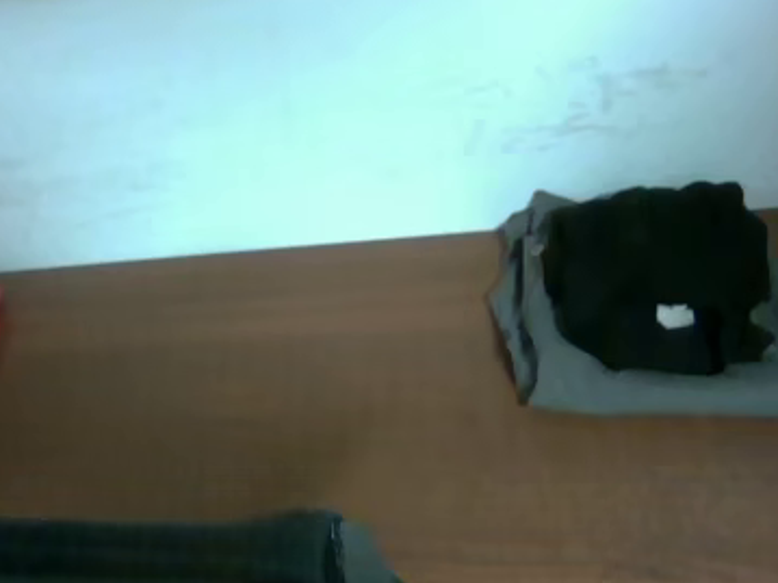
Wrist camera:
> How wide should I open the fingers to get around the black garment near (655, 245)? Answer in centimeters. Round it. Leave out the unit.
20
